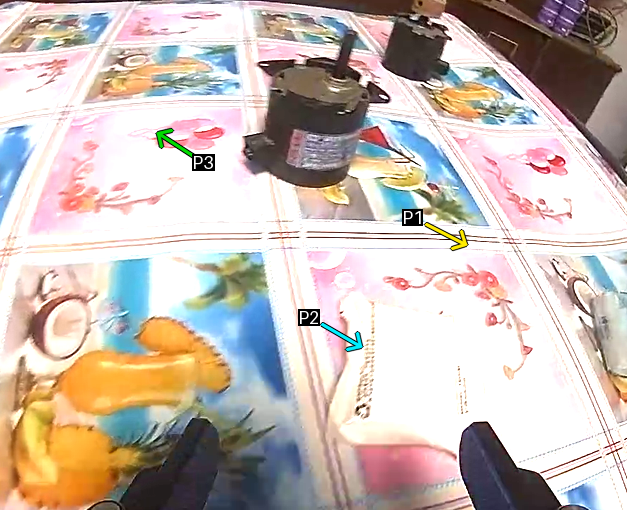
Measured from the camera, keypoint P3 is 0.277 m away.
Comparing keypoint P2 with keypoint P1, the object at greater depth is keypoint P1.
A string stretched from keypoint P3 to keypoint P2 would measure 0.198 m.
